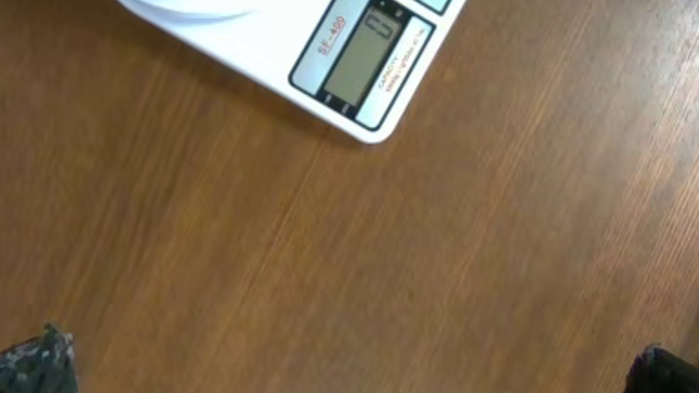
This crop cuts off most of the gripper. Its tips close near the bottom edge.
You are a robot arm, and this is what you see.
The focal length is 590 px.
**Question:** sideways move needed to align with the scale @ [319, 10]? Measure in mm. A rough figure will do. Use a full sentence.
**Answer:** Measured sideways from the fingers, the position of the scale is 21 mm to the left.

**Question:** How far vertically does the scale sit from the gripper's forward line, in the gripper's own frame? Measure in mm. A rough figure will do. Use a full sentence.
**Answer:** The TCP, moving up or down in the tool frame to center on the scale, needs to go 9 mm up.

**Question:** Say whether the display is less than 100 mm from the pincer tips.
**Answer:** No.

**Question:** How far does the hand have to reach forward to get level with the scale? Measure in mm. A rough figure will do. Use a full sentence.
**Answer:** The remaining forward travel before the fingers are even with the scale is 246 mm.

